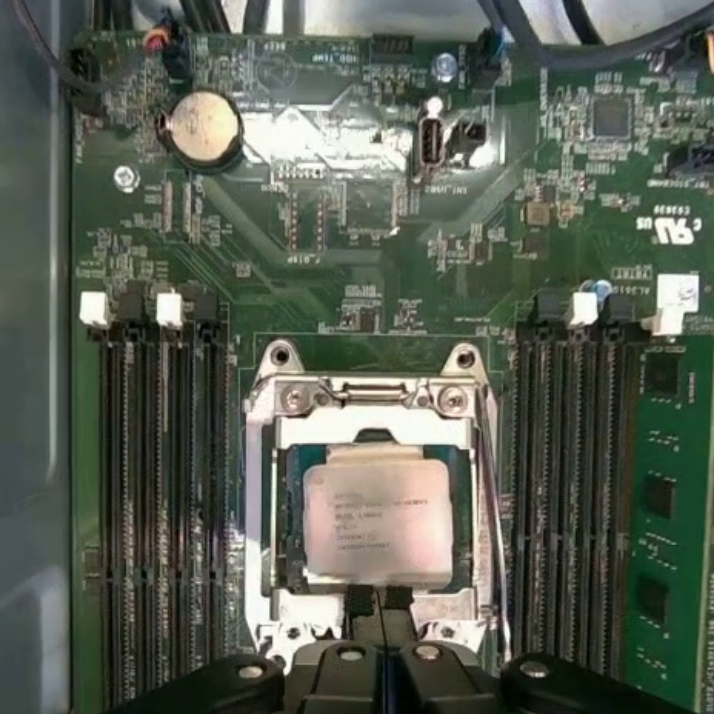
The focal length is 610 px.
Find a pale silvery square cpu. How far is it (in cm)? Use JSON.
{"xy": [379, 519], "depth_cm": 17.9}
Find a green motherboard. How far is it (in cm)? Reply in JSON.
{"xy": [360, 231], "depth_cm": 18.4}
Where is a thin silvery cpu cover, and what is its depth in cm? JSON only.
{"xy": [373, 414], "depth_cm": 17.9}
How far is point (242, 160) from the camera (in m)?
0.18
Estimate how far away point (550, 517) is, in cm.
18.6
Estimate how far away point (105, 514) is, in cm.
18.2
